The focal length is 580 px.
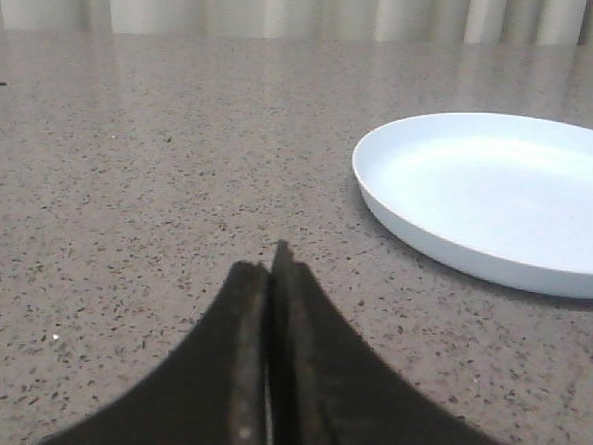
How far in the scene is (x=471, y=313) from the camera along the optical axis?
246 mm

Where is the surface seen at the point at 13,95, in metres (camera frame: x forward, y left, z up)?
(0.461, 0.230, 0.103)

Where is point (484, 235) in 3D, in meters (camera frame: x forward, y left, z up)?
(0.300, -0.094, -0.006)

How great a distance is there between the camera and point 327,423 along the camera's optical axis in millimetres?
66

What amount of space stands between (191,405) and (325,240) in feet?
0.738

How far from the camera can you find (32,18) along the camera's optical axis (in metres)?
0.656

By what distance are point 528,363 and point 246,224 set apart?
0.143 meters

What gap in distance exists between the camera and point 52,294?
0.243m

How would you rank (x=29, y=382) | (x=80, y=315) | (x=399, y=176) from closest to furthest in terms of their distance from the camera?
(x=29, y=382), (x=80, y=315), (x=399, y=176)

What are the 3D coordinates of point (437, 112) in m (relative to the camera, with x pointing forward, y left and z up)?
(0.467, -0.113, 0.089)

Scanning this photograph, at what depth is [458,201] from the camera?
1.087 feet

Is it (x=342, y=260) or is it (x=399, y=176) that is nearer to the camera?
(x=342, y=260)

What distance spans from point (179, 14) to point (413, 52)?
10.85 inches

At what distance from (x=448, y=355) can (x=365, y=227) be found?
9.3 centimetres

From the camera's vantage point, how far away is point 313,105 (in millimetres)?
469

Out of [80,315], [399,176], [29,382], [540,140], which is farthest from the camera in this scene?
[540,140]

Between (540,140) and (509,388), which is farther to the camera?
(540,140)

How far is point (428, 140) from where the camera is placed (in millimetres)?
385

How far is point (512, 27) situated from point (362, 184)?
1.659ft

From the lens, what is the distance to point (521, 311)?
249 mm

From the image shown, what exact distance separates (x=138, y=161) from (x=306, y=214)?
120 millimetres

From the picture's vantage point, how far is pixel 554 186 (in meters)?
0.352

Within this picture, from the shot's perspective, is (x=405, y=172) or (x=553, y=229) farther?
(x=405, y=172)
